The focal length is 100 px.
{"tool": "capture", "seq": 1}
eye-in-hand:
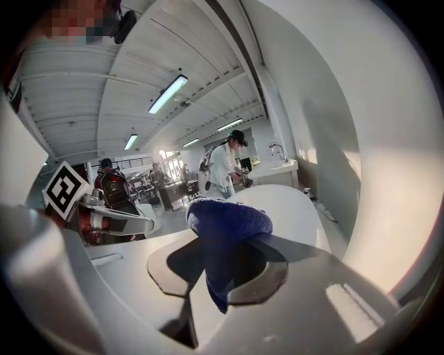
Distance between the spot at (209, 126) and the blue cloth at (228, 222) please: The distance separating the spot at (209, 126) and the blue cloth at (228, 222) is roughly 4.55m.
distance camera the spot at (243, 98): The distance from the camera to the spot at (243, 98) is 2.88m.
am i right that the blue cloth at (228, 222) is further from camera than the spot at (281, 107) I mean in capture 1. no
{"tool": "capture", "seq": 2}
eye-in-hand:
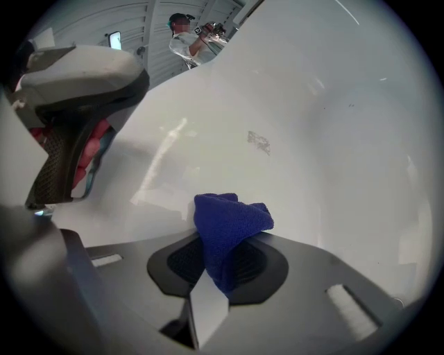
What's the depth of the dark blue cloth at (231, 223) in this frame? The distance from the camera to the dark blue cloth at (231, 223) is 0.08m.
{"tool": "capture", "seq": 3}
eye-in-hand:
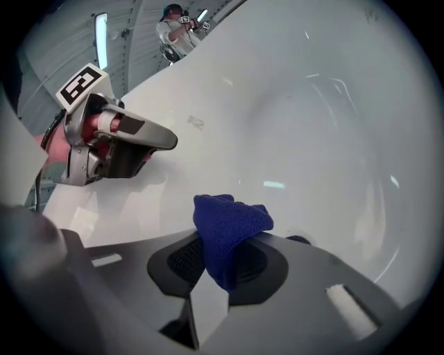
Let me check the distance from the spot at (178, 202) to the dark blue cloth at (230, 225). The real-world distance between the spot at (178, 202) and the dark blue cloth at (230, 225) is approximately 0.18m.
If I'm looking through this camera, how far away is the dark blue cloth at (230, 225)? The range from the camera to the dark blue cloth at (230, 225) is 0.08m.
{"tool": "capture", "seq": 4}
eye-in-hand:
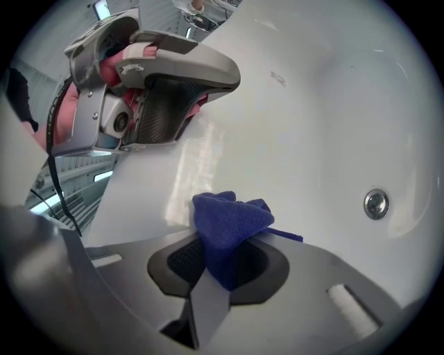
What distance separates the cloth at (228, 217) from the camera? The estimated depth of the cloth at (228, 217) from the camera is 0.08m.
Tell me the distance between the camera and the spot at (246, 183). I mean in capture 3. In camera coordinates, the spot at (246, 183) has a depth of 0.30m.
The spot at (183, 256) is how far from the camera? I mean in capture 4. As far as I can tell, the spot at (183, 256) is 0.06m from the camera.
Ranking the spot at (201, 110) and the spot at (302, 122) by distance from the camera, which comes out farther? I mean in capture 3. Given the spot at (201, 110) and the spot at (302, 122), the farther one from the lens is the spot at (201, 110).
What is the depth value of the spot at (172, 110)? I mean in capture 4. In camera coordinates, the spot at (172, 110) has a depth of 0.09m.
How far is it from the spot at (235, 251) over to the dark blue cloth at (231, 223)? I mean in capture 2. From the spot at (235, 251) to the dark blue cloth at (231, 223) it is 0.03m.
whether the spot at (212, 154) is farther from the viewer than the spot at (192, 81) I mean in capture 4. yes
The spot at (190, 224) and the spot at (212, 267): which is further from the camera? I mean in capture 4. As for the spot at (190, 224) and the spot at (212, 267), the farther away is the spot at (190, 224).
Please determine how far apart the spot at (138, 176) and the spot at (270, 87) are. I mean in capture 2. In the real scene, the spot at (138, 176) and the spot at (270, 87) are separated by 0.53m, point to point.
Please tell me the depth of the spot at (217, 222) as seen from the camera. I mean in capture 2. Looking through the camera, the spot at (217, 222) is about 0.08m away.
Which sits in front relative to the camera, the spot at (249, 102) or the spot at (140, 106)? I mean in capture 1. From the camera's viewpoint, the closer of the spot at (249, 102) and the spot at (140, 106) is the spot at (140, 106).
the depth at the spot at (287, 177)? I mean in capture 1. Looking through the camera, the spot at (287, 177) is about 0.96m away.
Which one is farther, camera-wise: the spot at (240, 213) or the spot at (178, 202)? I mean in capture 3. Between the spot at (240, 213) and the spot at (178, 202), the greater distance from the camera belongs to the spot at (178, 202).
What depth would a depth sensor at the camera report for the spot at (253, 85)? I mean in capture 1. From where the picture was taken, the spot at (253, 85) is about 2.13m away.
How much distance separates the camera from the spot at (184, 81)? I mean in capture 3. The spot at (184, 81) lies at roughly 0.33m from the camera.
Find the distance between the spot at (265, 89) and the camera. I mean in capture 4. Seen from the camera, the spot at (265, 89) lies at a depth of 0.21m.
